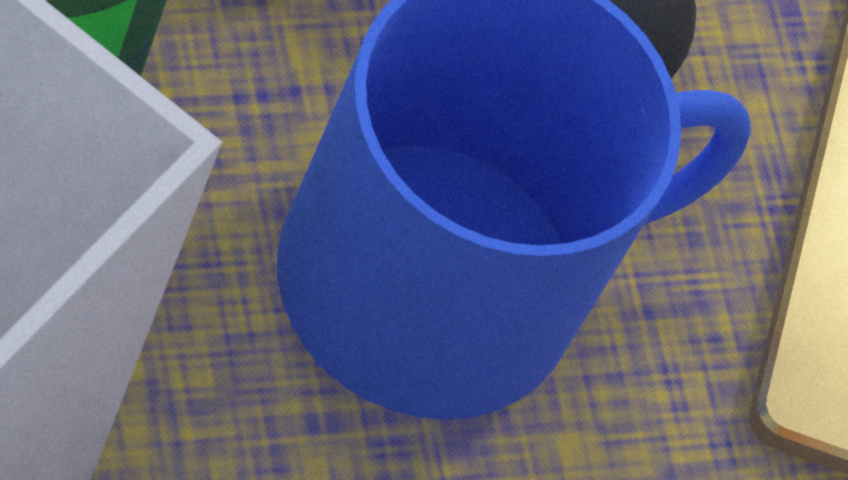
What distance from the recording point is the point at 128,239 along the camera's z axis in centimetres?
76.6

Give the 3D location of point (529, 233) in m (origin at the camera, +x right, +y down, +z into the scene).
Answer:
(0.031, -0.002, 1.044)

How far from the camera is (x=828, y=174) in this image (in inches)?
42.10

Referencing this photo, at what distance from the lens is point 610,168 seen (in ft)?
3.289

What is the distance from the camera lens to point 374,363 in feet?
3.256

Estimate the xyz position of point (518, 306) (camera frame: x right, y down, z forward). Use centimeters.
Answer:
(2.5, 1.8, 95.2)

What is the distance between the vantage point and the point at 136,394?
0.994 meters

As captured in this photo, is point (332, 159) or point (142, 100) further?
point (332, 159)

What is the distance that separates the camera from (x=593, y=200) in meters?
1.018

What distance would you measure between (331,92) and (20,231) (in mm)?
213

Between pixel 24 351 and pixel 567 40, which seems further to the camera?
pixel 567 40

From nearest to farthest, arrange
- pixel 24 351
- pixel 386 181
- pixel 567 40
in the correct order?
pixel 24 351
pixel 386 181
pixel 567 40

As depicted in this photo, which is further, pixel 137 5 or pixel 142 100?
pixel 137 5

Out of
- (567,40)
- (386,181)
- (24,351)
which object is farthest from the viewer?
(567,40)

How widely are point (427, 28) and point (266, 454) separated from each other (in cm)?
12.7

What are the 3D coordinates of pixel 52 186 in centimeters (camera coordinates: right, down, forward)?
(-8.7, -1.3, 83.3)

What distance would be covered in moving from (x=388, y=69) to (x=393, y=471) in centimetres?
11.3

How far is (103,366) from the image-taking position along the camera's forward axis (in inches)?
33.18

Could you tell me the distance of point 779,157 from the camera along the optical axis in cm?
108.3

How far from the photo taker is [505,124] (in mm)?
1032

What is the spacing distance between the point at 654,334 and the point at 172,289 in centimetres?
14.3

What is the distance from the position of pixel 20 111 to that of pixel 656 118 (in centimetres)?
21.5

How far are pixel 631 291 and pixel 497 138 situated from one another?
60 mm
